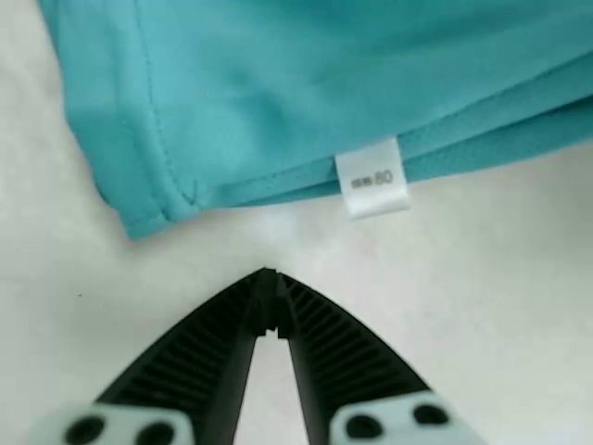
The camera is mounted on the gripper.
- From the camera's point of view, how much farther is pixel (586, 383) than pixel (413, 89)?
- Approximately 0.023m
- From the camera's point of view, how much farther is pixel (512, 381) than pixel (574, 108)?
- Approximately 0.023m
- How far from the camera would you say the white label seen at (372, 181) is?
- Approximately 0.106m
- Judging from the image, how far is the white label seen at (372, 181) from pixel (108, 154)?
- Approximately 0.069m
